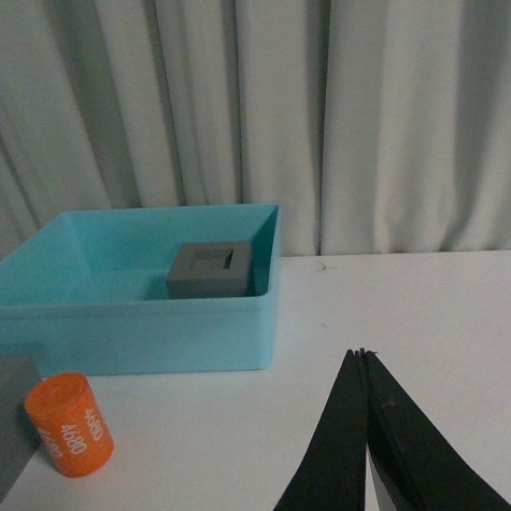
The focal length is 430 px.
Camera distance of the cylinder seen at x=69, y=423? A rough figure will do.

about 33 centimeters

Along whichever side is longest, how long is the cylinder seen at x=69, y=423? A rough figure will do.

about 9 centimeters

